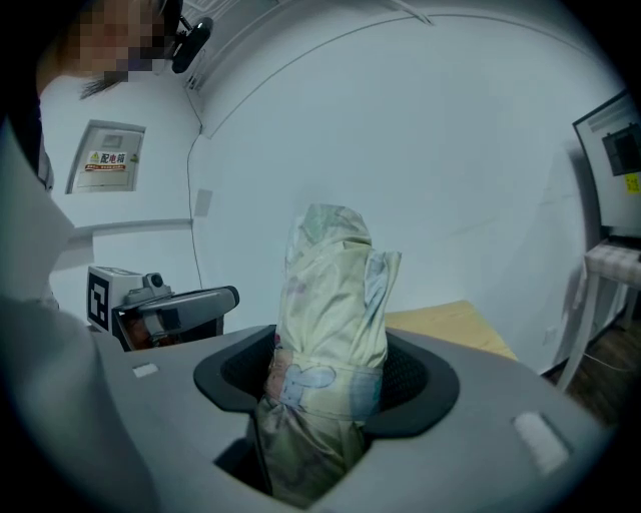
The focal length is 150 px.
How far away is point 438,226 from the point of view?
41.1 centimetres

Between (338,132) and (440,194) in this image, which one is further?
(338,132)

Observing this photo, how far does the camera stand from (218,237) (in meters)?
0.880

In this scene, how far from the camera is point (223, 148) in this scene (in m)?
0.775

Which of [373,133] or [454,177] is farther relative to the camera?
[373,133]

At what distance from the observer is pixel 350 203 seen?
521 millimetres

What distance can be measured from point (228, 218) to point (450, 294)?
1127 millimetres

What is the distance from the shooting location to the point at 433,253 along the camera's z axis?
0.427 meters

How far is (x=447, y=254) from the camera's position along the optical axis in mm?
408

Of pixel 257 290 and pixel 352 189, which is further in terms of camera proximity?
pixel 257 290

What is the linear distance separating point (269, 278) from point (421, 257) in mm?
663

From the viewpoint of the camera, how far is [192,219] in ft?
2.740

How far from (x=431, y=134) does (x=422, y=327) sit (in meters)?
0.623

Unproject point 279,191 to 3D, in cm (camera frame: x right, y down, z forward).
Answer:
(-19.3, -27.6, 63.9)

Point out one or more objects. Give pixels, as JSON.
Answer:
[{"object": "umbrella", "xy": [332, 320]}]

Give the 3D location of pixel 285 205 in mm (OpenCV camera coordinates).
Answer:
(-161, -207, 635)

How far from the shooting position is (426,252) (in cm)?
43.7

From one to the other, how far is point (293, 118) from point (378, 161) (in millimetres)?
461
